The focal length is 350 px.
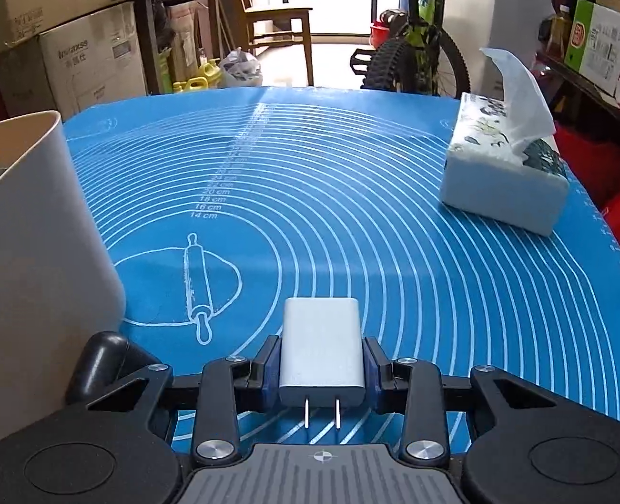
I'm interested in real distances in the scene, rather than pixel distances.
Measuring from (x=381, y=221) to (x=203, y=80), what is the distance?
1.286 metres

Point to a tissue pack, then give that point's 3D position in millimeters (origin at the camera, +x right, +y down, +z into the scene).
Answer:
[506,178], at (130, -50, 208)

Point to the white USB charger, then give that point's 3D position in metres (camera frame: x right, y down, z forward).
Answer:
(319, 344), at (0.003, 0.032, 0.122)

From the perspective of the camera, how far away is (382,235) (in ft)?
0.746

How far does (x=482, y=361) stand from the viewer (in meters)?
0.159

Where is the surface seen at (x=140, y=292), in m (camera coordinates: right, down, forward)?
(-0.104, 0.024, 0.200)

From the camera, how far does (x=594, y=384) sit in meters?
0.139

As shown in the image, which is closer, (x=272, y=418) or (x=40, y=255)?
(x=40, y=255)

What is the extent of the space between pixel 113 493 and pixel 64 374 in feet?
0.365

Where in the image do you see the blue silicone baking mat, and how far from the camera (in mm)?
(372,215), 243 mm

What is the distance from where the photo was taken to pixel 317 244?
22.3cm

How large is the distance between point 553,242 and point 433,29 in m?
0.762

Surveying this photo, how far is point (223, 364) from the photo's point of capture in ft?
0.300

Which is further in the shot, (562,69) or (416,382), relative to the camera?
(562,69)

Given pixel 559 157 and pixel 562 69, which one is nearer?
pixel 559 157

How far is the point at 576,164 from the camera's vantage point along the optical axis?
2.240ft

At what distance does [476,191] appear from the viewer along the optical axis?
8.86 inches

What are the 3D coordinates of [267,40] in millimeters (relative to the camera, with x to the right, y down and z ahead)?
(-263, -1258, 1842)

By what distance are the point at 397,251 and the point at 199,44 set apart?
1.624 meters

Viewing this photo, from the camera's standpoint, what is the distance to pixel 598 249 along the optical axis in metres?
0.212
